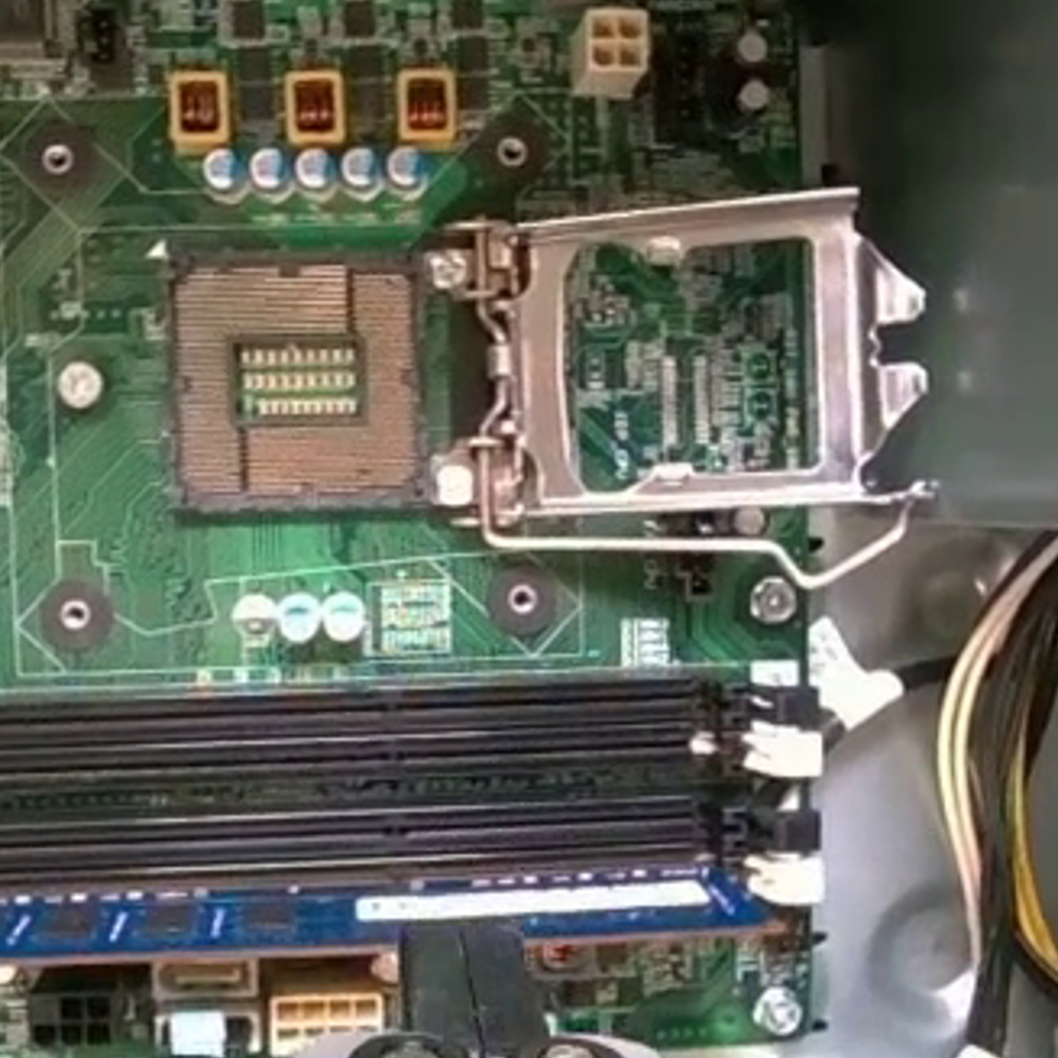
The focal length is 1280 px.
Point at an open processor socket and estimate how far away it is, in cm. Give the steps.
Location: (305, 380)
Opposite edges: (296, 263), (296, 509)
Size in pixels = 509 − 263 = 246 px
Real size ≈ 4.1 cm
Distance from the camera = focal length × real size / size in pixels = 1280 × 4.1 / 246 = 21.3 cm
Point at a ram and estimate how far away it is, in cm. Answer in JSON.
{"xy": [305, 920], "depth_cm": 19.5}
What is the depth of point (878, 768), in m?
0.231
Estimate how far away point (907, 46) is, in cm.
19.6
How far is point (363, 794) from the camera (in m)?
0.215
